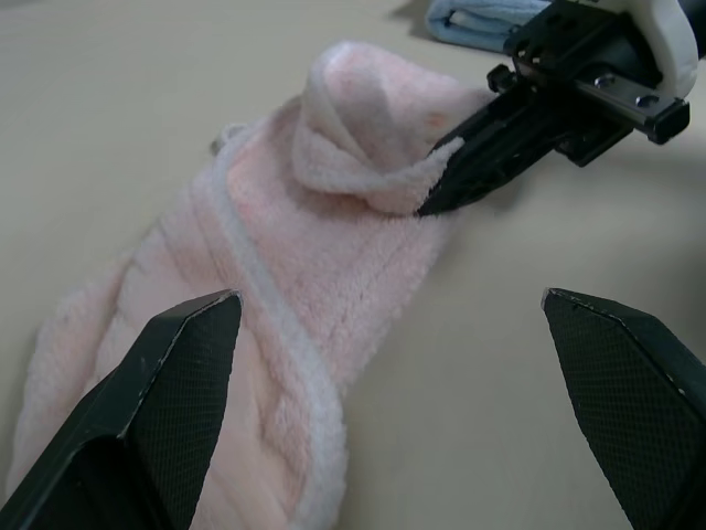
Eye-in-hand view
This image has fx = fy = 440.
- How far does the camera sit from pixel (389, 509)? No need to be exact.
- 5 inches
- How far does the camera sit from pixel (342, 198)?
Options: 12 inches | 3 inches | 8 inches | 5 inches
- 8 inches
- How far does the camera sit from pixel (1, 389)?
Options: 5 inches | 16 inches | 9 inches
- 5 inches
